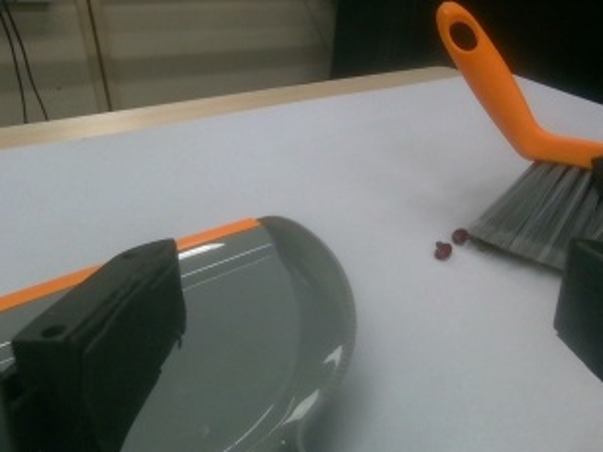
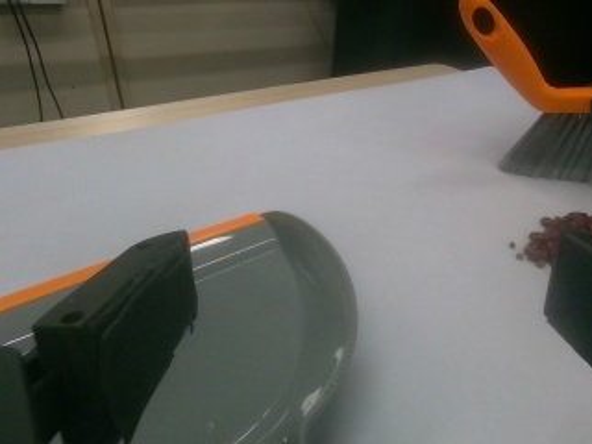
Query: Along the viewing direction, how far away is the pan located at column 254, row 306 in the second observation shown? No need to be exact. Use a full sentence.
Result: The range from the camera to the pan located at column 254, row 306 in the second observation shown is 0.21m.
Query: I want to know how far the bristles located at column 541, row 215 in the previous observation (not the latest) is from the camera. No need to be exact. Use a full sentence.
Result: The distance between the lens and the bristles located at column 541, row 215 in the previous observation (not the latest) is 0.26m.
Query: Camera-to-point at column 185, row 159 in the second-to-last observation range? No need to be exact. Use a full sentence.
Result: By my estimate, the point at column 185, row 159 in the second-to-last observation is 0.34m from the camera.
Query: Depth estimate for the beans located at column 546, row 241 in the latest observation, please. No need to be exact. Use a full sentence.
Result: The range from the camera to the beans located at column 546, row 241 in the latest observation is 0.25m.
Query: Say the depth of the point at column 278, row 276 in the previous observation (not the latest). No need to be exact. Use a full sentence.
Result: From the lens, the point at column 278, row 276 in the previous observation (not the latest) is about 0.24m away.
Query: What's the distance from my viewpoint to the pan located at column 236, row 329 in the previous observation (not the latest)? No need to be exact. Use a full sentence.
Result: The pan located at column 236, row 329 in the previous observation (not the latest) sits 0.21m from the camera.
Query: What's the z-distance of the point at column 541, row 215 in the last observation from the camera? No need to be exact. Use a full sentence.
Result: The point at column 541, row 215 in the last observation has a depth from the camera of 0.29m.
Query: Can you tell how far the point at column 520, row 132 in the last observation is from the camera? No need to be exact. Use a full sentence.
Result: The point at column 520, row 132 in the last observation is at a depth of 0.42m.
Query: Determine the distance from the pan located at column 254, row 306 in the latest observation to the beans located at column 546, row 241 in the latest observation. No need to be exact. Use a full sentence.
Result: In the real scene, the pan located at column 254, row 306 in the latest observation and the beans located at column 546, row 241 in the latest observation are separated by 0.20m, point to point.
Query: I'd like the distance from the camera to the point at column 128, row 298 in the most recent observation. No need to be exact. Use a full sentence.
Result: The camera sees the point at column 128, row 298 in the most recent observation at a depth of 0.07m.
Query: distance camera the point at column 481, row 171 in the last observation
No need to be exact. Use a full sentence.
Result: The distance from the camera to the point at column 481, row 171 in the last observation is 0.34m.
